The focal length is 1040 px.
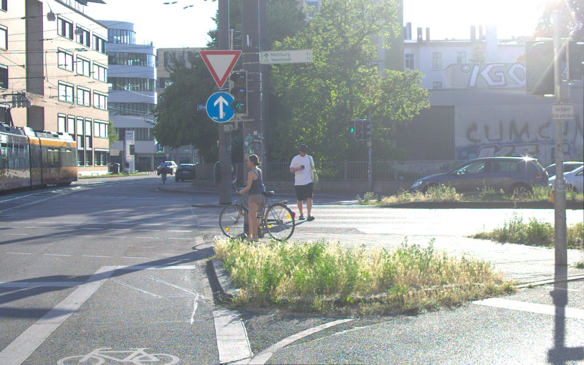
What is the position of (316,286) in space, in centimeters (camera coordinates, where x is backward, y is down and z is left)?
(-1073, 110, -27)

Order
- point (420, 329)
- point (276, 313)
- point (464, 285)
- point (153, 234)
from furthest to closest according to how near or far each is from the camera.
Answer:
point (153, 234) > point (464, 285) > point (276, 313) > point (420, 329)

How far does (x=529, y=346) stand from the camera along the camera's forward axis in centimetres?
826

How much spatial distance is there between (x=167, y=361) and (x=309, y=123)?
38806 mm

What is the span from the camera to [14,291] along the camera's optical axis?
11.6 m

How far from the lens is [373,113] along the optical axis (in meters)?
48.0

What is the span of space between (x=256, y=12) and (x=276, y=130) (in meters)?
8.16

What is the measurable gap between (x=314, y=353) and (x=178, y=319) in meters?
1.95

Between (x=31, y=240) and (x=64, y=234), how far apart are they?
5.15 feet

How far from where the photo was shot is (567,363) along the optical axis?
7628 mm

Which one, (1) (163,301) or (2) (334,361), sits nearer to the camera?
(2) (334,361)

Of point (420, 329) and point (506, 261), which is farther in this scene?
point (506, 261)

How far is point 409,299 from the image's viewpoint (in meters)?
10.6

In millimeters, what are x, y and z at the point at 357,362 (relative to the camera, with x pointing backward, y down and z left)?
(-7570, 1322, -489)

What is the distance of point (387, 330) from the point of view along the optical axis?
893 cm

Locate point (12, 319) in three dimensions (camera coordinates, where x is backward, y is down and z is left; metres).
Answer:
(-9.49, 1.27, 2.52)

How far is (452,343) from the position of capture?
8.33 metres

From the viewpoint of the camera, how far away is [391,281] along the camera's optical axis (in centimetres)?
1137

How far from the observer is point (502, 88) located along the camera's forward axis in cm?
5619

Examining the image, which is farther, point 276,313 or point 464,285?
point 464,285

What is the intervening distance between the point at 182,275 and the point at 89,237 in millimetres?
6770

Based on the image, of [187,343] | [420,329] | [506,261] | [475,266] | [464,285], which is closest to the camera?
[187,343]

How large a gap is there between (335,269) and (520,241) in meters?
7.93
